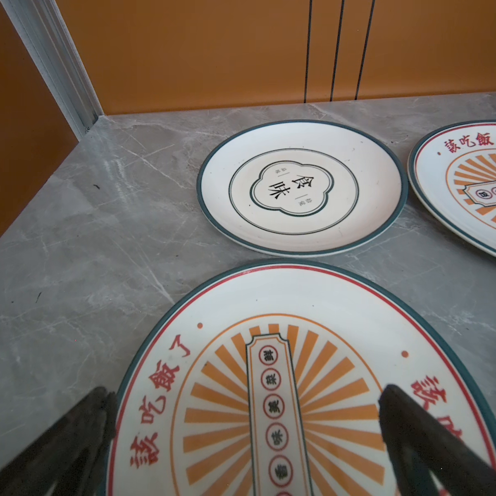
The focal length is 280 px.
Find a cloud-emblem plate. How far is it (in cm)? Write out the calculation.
Location: (302, 188)
Opposite edges: (196, 188), (407, 188)
Span in the image = 407 − 196 = 211 px
True span ≈ 17.5 cm
Depth = focal length × true span ÷ span in the image = 280 × 17.5 ÷ 211 = 23.2 cm
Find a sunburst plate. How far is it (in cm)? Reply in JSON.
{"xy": [288, 343], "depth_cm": 17.2}
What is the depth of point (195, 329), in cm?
17.7
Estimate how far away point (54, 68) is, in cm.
37.1
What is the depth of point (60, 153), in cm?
37.5
